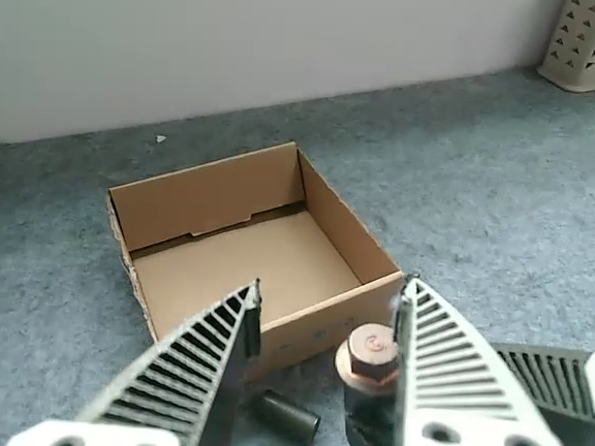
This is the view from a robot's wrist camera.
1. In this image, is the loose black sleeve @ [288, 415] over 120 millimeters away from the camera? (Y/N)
Y
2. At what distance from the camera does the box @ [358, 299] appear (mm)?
279 millimeters
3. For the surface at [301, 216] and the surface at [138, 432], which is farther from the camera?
the surface at [301, 216]
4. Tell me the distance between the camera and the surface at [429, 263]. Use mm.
364 millimeters
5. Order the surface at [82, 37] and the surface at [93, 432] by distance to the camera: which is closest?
the surface at [93, 432]
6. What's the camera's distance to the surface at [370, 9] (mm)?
496 millimeters
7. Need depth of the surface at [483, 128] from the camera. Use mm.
511 millimeters
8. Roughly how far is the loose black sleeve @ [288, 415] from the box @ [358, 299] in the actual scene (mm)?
76 millimeters
